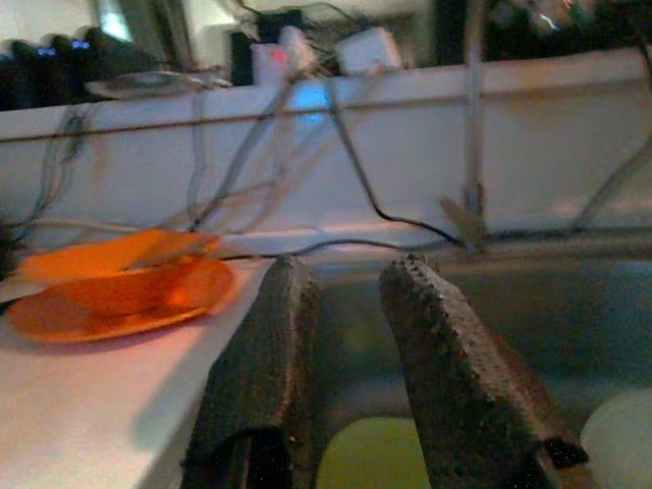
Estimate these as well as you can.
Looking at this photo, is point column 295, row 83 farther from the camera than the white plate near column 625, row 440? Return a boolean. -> true
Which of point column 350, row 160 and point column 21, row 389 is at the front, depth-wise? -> point column 21, row 389
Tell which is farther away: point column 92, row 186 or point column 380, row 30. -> point column 92, row 186
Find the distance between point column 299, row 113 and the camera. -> 536 millimetres
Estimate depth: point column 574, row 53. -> 507 millimetres
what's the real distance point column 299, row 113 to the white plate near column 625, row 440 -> 504 millimetres
